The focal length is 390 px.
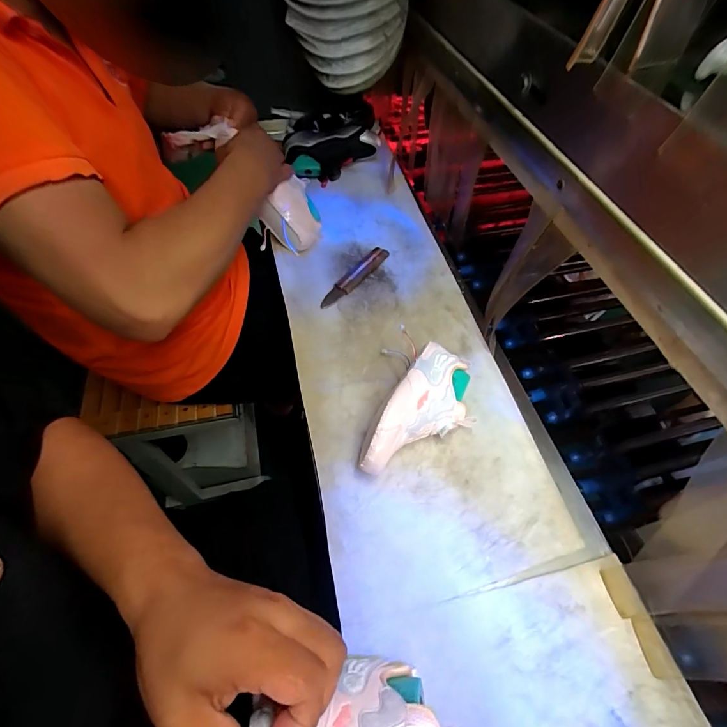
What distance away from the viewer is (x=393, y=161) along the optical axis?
78.6cm

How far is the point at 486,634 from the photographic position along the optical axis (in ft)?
1.19

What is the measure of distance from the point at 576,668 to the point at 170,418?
0.71 m

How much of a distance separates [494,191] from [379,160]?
10.67 inches

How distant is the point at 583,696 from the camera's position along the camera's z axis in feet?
1.11

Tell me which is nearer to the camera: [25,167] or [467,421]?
[25,167]

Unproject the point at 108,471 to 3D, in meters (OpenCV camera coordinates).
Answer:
(-0.212, 0.090, 0.325)

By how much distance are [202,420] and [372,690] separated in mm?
587

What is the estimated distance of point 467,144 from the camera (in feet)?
2.12

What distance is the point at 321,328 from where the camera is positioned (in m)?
0.57

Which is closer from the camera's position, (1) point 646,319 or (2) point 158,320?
(1) point 646,319

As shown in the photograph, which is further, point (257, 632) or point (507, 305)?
point (507, 305)

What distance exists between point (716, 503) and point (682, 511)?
0.122 feet

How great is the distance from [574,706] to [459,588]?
0.13 metres

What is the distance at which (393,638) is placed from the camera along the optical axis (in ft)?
1.18

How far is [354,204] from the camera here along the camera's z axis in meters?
0.77

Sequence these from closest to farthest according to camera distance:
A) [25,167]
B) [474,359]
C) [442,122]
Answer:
[25,167] < [474,359] < [442,122]

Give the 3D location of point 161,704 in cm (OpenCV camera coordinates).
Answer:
(-11.4, 19.2, 22.0)

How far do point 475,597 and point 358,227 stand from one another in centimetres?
60.9

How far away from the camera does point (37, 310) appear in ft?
1.75

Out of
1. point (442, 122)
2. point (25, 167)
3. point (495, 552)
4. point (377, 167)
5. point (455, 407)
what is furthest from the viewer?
point (377, 167)

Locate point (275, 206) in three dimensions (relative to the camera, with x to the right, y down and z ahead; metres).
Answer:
(-0.138, -0.248, 0.609)

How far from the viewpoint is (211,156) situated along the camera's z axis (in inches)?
27.09
